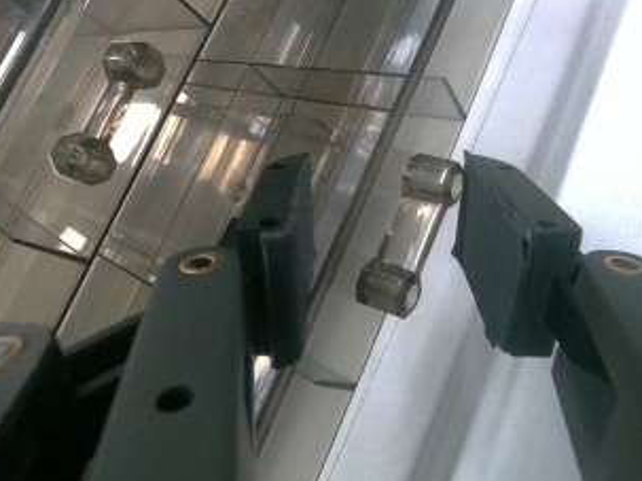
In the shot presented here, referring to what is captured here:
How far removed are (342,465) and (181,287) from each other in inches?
3.65

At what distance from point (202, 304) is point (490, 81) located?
12.8 centimetres

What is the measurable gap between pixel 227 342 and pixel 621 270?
6.3 cm

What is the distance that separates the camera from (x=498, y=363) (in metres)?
0.122

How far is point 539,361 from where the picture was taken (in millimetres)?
116

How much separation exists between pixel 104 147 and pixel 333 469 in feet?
0.358

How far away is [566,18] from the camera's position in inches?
5.60

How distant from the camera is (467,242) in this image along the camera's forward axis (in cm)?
10.9

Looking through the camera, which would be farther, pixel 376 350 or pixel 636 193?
pixel 376 350

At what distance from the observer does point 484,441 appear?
117 mm

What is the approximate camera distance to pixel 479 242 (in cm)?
10.0

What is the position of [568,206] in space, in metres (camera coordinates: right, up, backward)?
(0.069, 0.010, -0.124)

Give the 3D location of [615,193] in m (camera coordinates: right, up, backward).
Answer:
(0.079, 0.013, -0.118)

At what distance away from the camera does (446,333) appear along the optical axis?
0.133 m

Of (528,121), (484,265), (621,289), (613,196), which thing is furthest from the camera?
(528,121)

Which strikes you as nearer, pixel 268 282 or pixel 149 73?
pixel 268 282

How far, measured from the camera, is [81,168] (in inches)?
4.21

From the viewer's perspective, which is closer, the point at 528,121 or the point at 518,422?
the point at 518,422

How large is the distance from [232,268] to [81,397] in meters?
0.028

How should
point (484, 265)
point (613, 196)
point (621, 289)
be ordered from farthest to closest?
1. point (613, 196)
2. point (484, 265)
3. point (621, 289)

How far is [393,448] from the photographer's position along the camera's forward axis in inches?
5.14

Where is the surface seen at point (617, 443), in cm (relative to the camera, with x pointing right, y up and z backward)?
(4.1, -2.8, -6.0)
